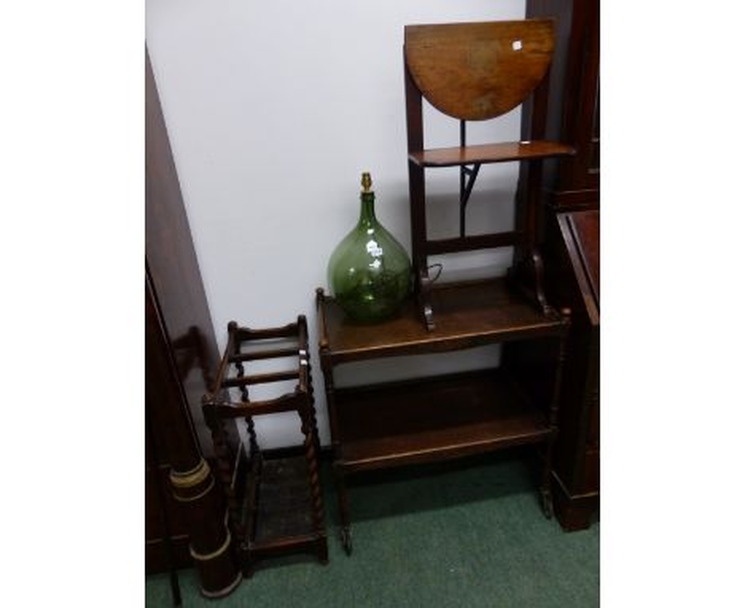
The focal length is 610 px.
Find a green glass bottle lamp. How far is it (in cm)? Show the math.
Position in the image: (370, 266)
Edge pixels: (365, 174), (371, 320)
Apparent size = √((371 − 365)² + (320 − 174)²) = 146 px
Physical size ≈ 43.3 cm
Distance = focal length × physical size ÷ apparent size = 610 × 43.3 ÷ 146 = 180.9 cm
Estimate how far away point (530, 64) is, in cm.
168.4
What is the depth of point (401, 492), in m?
2.201
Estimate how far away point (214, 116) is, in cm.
182.9
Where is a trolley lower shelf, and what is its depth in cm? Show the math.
Position in the image: (433, 419)
Edge pixels: (338, 430), (545, 411)
Apparent size = √((545 − 338)² + (430 − 411)²) = 208 px
Physical size ≈ 69.5 cm
Distance = focal length × physical size ÷ apparent size = 610 × 69.5 ÷ 208 = 203.8 cm
